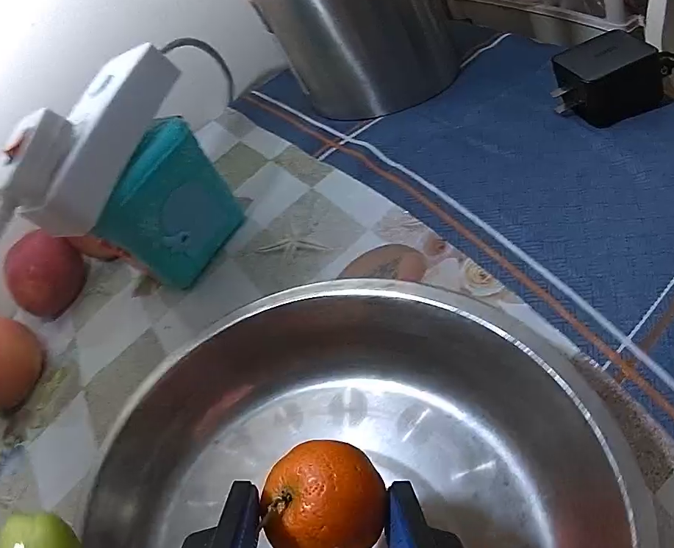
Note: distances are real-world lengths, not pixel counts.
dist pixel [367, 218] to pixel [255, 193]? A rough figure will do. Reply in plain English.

Around 97 mm, point to point.

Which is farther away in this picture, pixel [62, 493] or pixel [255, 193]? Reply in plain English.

Pixel [255, 193] is the more distant one.

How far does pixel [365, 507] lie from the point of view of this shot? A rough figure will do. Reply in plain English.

101 mm or so.

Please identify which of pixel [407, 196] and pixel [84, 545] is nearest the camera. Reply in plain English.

pixel [84, 545]

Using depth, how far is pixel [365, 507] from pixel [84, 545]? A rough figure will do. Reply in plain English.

150 mm or so.

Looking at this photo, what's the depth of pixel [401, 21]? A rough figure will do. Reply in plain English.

Close to 273 mm.

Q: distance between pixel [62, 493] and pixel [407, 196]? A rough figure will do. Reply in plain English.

Approximately 273 mm.

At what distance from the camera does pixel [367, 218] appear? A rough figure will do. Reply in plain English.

Its depth is about 249 mm.

